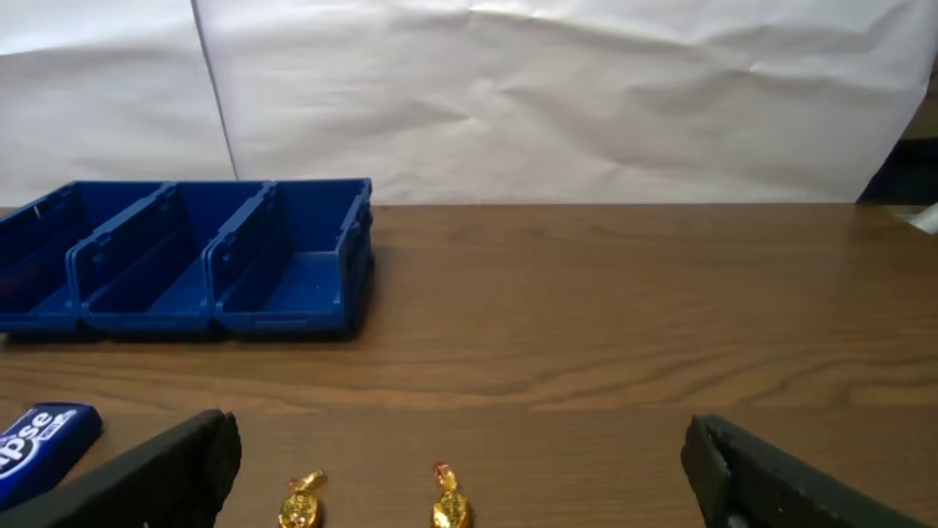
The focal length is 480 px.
shift to point the fingers at the gold-wrapped candy @ (450, 508)	1.0 centimetres to the left, 15.2 centimetres down.
the blue candy pack sideways correction	24.1 centimetres to the left.
jaw tips to the gold-wrapped candy @ (450, 508) forward along the gripper's pointing direction	8.5 centimetres.
fingers to the blue candy pack forward along the gripper's pointing direction	11.9 centimetres.
